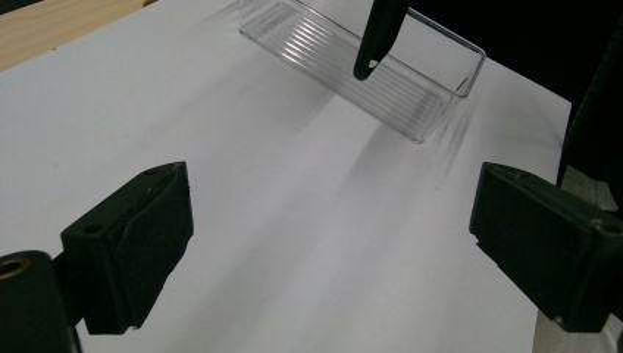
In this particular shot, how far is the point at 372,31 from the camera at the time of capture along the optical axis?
212mm

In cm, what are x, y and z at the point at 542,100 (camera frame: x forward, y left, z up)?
(44.9, -32.8, 10.8)

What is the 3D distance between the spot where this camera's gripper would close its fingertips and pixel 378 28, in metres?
0.148

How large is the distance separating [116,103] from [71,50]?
0.081 m

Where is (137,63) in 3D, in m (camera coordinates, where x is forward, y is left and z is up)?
(0.316, 0.174, 0.113)

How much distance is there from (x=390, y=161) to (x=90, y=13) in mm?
373

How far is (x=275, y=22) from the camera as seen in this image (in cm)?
39.7

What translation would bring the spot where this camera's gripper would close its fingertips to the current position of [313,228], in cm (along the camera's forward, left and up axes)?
(15.4, 0.8, -3.6)

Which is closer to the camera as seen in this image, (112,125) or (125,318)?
(125,318)

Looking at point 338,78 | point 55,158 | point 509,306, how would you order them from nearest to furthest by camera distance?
point 55,158 < point 509,306 < point 338,78

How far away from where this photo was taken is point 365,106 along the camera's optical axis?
1.171ft

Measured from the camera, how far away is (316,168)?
300 mm

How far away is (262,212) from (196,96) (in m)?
0.139

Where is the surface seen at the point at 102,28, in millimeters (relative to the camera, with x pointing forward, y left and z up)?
(329, 218, 154)

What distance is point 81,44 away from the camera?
312mm

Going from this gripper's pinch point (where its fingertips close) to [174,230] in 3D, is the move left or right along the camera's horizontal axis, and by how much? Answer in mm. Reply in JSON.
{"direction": "left", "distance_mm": 45}

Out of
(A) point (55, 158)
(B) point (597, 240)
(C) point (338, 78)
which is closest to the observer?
(B) point (597, 240)

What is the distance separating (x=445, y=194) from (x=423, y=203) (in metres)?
0.030

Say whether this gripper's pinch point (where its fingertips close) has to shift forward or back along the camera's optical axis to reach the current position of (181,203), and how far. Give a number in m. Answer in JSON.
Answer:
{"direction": "back", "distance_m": 0.028}

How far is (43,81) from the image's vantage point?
0.280m

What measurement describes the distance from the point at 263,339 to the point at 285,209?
99 mm

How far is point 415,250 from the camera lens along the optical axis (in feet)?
0.913

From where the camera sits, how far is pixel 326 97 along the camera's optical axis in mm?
352

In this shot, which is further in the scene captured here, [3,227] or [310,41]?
[310,41]

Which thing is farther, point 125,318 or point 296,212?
point 296,212

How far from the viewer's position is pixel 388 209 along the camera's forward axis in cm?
29.4

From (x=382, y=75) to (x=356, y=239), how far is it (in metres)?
0.219
